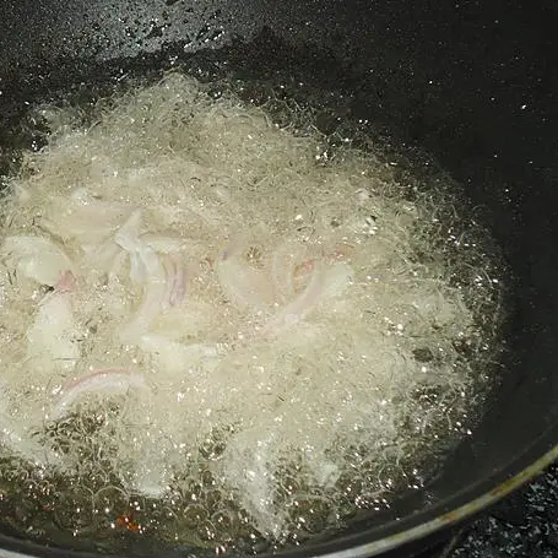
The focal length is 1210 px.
distance from camera to the sliced onion at pixel (96, 389) in centimetres?
36.8 cm
Not the length, the width: how wide is the sliced onion at pixel (96, 389) in centimetres?
0.8 cm
